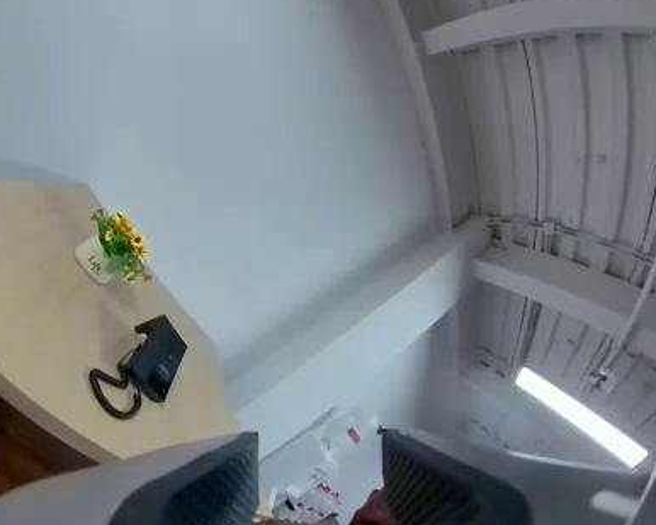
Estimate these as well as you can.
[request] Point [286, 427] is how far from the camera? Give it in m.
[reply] Roughly 1.390 m.
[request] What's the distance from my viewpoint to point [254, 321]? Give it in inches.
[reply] Roughly 54.0 in.
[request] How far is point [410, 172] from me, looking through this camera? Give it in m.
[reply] About 1.663 m from the camera.
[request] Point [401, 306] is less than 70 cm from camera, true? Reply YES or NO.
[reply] NO
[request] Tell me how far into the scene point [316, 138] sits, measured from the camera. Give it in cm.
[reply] That's 129.7 cm.
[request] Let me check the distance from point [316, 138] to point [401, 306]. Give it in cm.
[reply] Straight line: 110.8 cm.
